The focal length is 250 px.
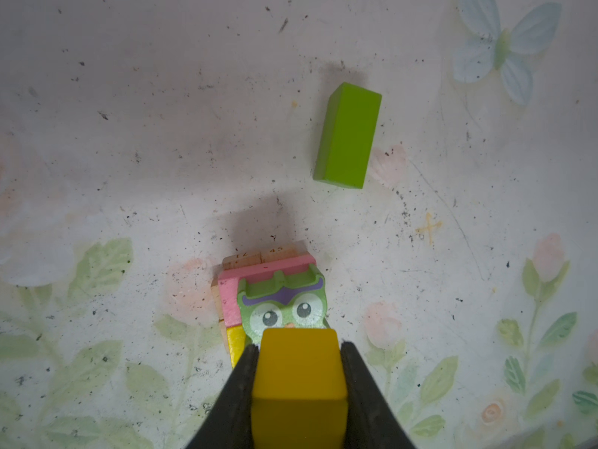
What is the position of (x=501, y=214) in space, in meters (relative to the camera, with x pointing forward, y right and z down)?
(0.233, 0.188, -0.009)

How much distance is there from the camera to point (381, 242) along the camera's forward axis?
214 mm

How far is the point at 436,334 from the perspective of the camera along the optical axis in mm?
238

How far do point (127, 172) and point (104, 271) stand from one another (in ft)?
0.22

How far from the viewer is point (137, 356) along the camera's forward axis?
0.621 ft

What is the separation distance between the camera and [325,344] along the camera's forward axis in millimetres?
91

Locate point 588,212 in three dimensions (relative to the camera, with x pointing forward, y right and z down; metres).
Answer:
(0.254, 0.293, -0.011)

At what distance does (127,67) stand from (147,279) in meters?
0.13

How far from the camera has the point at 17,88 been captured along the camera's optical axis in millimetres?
152

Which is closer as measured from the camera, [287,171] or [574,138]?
[287,171]

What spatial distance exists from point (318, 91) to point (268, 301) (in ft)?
0.47

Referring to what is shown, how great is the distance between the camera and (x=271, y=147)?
7.32 inches

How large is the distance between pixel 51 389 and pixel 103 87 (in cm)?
19.7

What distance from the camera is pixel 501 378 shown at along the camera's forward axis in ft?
0.86

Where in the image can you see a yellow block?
[300, 365]

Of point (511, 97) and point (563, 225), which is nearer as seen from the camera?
point (511, 97)

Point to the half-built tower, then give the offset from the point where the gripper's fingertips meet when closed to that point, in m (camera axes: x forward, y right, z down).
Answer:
(266, 268), offset (0.061, -0.020, -0.023)

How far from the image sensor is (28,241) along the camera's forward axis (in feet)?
0.54

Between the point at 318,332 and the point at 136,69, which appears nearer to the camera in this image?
the point at 318,332
